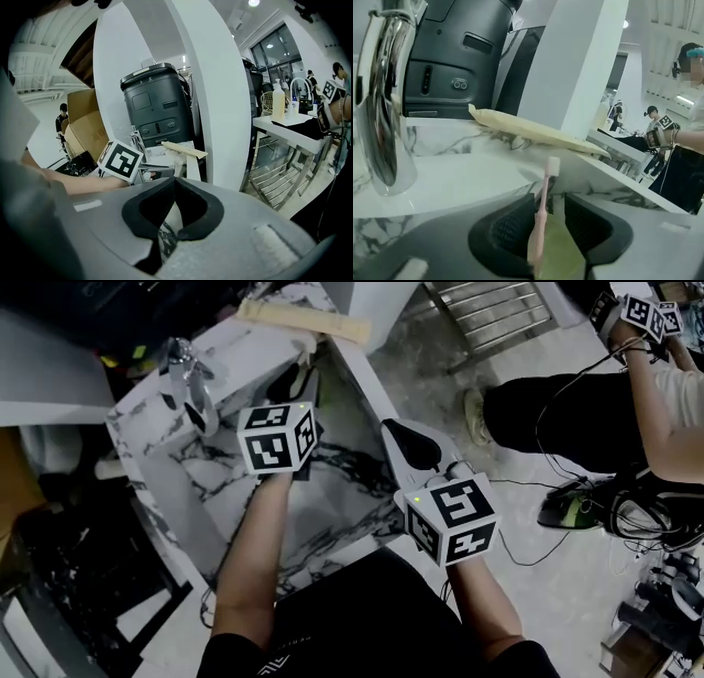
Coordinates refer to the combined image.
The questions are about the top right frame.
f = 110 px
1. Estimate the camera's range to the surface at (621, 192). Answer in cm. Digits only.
8.9
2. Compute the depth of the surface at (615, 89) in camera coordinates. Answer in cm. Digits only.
337.6
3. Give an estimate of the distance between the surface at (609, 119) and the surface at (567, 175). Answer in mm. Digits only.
1046
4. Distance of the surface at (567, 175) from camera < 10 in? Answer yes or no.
yes
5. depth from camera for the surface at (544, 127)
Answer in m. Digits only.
0.144
